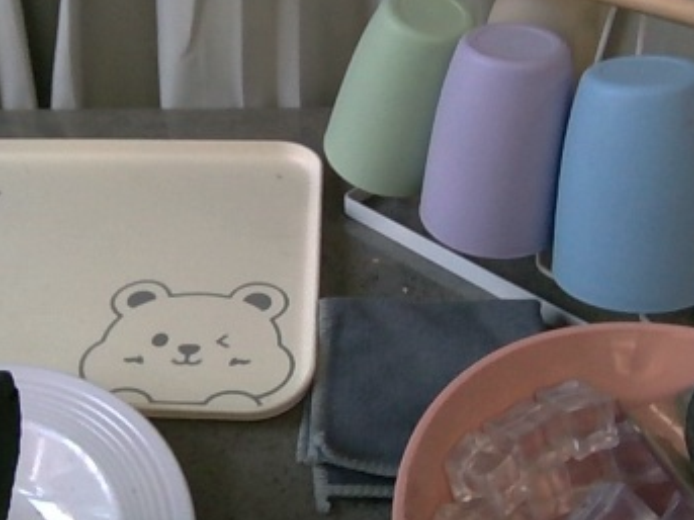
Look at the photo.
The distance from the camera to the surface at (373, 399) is 15.7 in.
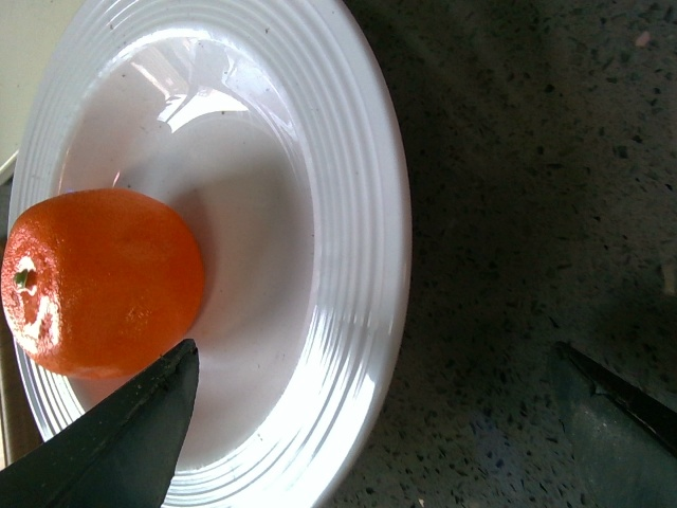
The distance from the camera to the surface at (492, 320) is 4.6 in.
